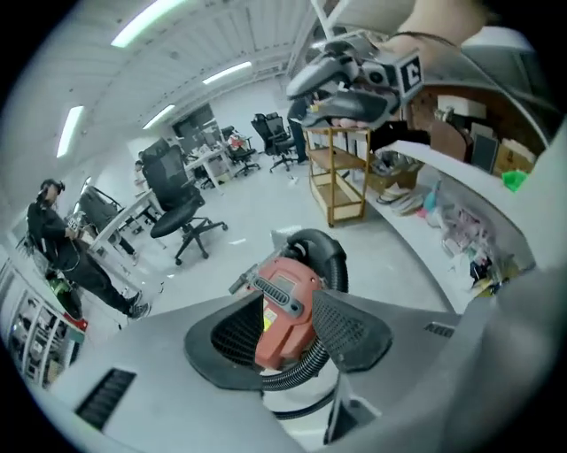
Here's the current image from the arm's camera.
how far is it the vacuum located at (x=282, y=302) to pixel (x=189, y=225)
(in m) No need to be exact. Reply in plain English.
Answer:
Around 1.4 m.
how far is it pixel (x=293, y=110) to pixel (x=257, y=212)
(in m) No need to be exact. Reply in plain English.
Answer:
Around 1.8 m.
how far is it pixel (x=358, y=180) to pixel (x=406, y=263)
(in m) No need to be exact. Reply in plain English.
Answer:
Around 0.8 m.
how far is it pixel (x=309, y=197) to pixel (x=279, y=180)
(in m) No need to be exact. Reply in plain English.
Answer:
Around 0.8 m.
How far into the scene is pixel (x=279, y=180), counting from the camera? (in m) No need to be exact. Reply in plain English.
Answer:
2.1 m or so.
What's the range from the camera to pixel (x=257, y=212)? (in m) No need to be exact. Reply in plain English.
Answer:
Estimated at 1.5 m.
Camera distance of pixel (x=309, y=197)? (in m) No need to be exact. Reply in plain English.
Answer:
1.4 m.
Taking 0.4 m as the threshold, is the vacuum located at (x=282, y=302) beyond it from the camera?
Answer:
No
